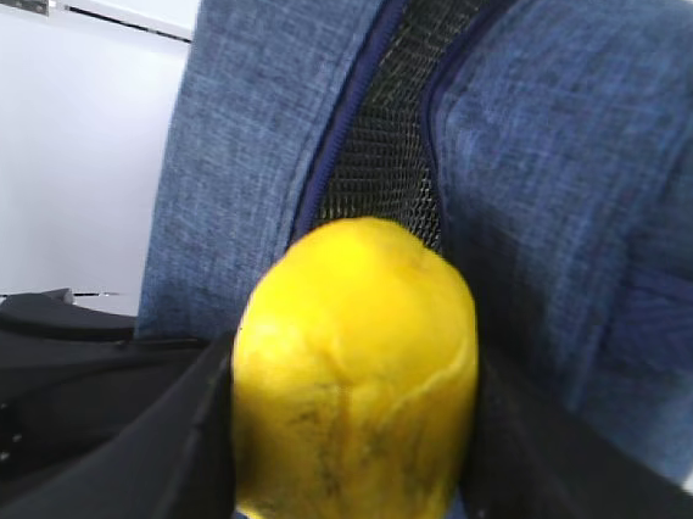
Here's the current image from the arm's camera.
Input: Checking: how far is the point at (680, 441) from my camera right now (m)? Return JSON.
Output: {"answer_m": 0.119}
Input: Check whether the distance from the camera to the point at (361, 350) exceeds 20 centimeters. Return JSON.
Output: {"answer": false}
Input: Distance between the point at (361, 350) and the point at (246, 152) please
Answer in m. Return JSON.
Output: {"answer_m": 0.061}
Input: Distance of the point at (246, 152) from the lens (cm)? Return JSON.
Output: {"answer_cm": 12.9}
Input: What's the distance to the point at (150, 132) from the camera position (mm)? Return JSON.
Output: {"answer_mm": 574}
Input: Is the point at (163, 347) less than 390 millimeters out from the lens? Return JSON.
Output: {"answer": true}
